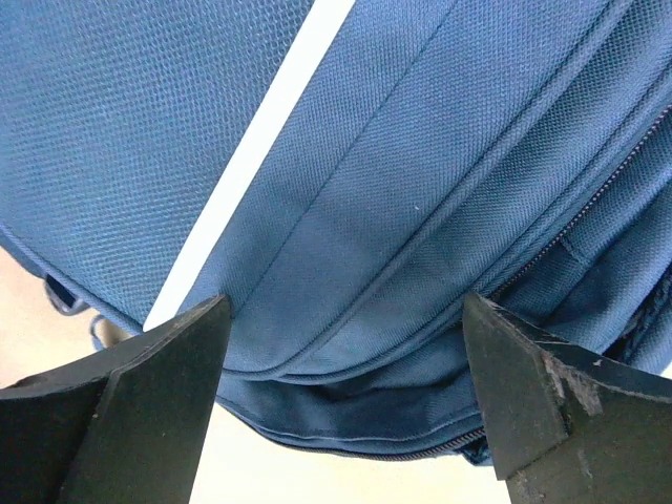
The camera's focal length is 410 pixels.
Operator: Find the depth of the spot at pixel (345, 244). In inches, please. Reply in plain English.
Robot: In this image, the depth of the spot at pixel (345, 244) is roughly 5.0 inches.
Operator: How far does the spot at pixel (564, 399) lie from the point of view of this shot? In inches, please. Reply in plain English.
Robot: From where the picture was taken, the spot at pixel (564, 399) is about 3.1 inches away.
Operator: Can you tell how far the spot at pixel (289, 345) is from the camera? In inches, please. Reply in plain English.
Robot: The scene depth at the spot at pixel (289, 345) is 5.7 inches.
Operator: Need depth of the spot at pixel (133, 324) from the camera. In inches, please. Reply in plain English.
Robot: The spot at pixel (133, 324) has a depth from the camera of 6.4 inches.
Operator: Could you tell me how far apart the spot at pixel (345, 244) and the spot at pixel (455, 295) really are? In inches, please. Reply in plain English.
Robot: Between the spot at pixel (345, 244) and the spot at pixel (455, 295), the distance is 1.6 inches.
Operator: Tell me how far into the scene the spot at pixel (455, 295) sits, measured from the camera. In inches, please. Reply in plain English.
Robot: From the lens, the spot at pixel (455, 295) is about 5.3 inches away.
